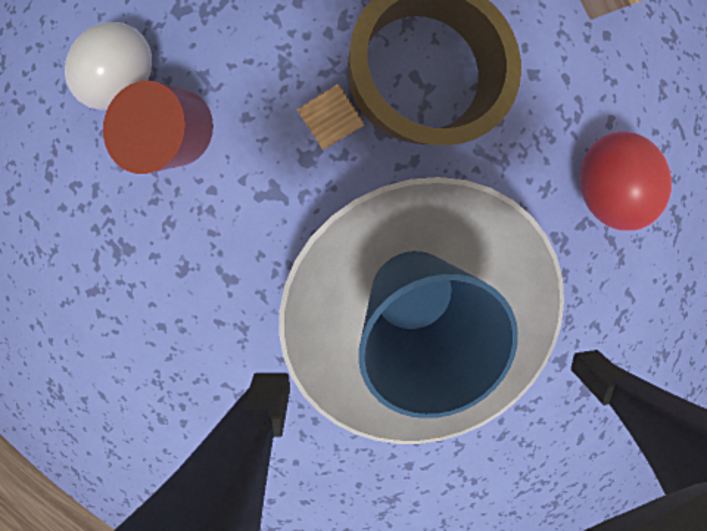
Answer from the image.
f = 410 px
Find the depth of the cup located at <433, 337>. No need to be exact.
That's 26 cm.

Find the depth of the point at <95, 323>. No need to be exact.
That's 28 cm.

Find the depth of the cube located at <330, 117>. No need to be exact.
That's 22 cm.

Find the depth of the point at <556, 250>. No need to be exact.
That's 28 cm.

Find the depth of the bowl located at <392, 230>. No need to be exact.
That's 26 cm.

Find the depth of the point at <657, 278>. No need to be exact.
That's 29 cm.

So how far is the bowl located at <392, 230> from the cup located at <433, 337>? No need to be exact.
approx 8 cm

